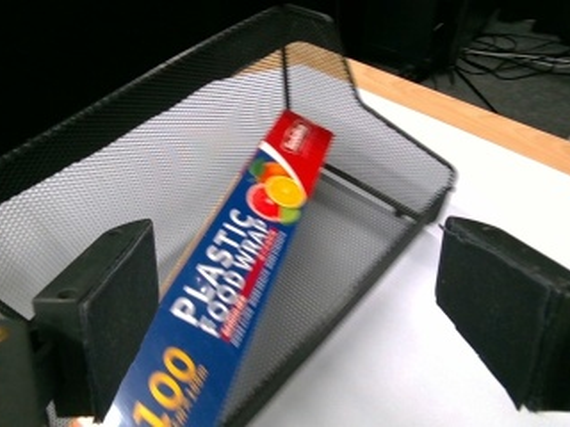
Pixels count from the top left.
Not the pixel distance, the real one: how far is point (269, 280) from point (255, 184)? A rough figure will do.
3 inches
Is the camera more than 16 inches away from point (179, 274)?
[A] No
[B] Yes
A
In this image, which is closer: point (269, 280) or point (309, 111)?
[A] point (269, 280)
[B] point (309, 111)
A
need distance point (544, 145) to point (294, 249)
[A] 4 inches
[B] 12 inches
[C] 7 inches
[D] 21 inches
B
